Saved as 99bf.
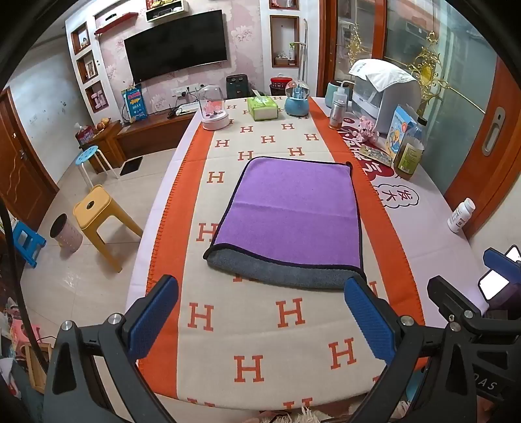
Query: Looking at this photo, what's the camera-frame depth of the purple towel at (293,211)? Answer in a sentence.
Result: From where the picture was taken, the purple towel at (293,211) is about 420 millimeters away.
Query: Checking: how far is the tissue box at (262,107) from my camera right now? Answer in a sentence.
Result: The tissue box at (262,107) sits 664 millimeters from the camera.
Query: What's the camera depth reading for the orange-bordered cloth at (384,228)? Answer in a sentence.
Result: The orange-bordered cloth at (384,228) lies at roughly 387 millimeters from the camera.
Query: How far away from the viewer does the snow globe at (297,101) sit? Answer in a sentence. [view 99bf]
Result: Relative to the camera, the snow globe at (297,101) sits at a depth of 675 millimeters.
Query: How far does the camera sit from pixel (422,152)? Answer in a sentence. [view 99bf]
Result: The depth of pixel (422,152) is 405 millimeters.
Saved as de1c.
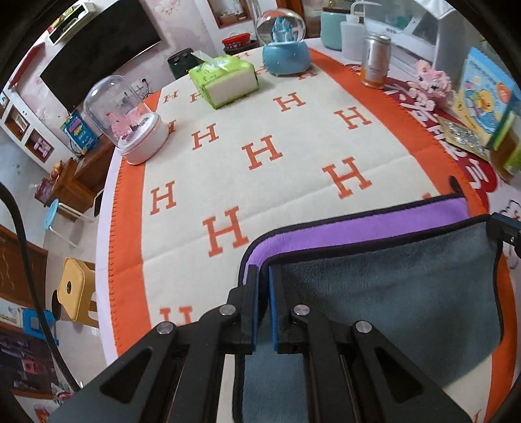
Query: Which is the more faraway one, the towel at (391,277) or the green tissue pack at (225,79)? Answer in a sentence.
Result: When the towel at (391,277) and the green tissue pack at (225,79) are compared by camera distance, the farther is the green tissue pack.
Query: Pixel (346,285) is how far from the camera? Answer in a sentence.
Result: The z-distance from the camera to pixel (346,285) is 144 millimeters.
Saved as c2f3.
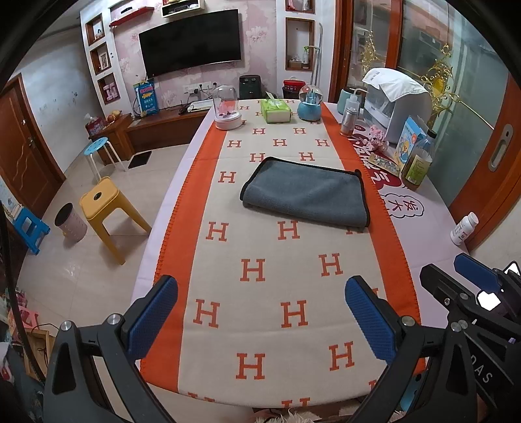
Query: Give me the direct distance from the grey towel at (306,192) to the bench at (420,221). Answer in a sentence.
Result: The distance separating the grey towel at (306,192) and the bench at (420,221) is roughly 336 millimeters.
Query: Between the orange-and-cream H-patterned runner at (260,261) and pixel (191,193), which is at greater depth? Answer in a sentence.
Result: Checking the orange-and-cream H-patterned runner at (260,261) against pixel (191,193), the farther from the camera turns out to be pixel (191,193).
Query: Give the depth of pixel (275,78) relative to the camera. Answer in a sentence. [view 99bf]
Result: Pixel (275,78) sits 1613 millimeters from the camera.
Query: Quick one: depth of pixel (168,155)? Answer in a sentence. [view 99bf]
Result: The distance between the lens and pixel (168,155) is 1928 millimeters.
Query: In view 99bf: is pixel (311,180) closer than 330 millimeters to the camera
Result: No.
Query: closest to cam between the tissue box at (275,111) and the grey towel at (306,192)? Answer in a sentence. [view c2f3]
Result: Weighing the tissue box at (275,111) against the grey towel at (306,192) for camera distance, the nearer is the grey towel.
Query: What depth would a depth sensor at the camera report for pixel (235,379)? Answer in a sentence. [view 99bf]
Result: Judging by eye, pixel (235,379) is 233 millimeters from the camera.
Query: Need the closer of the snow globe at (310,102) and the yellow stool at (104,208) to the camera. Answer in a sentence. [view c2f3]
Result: Looking at the snow globe at (310,102) and the yellow stool at (104,208), what sits nearer the lens is the snow globe.
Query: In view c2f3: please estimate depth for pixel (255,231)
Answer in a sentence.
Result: The scene depth at pixel (255,231) is 412 millimeters.
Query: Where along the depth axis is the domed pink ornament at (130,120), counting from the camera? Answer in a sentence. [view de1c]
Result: The domed pink ornament at (130,120) sits 267 millimeters from the camera.
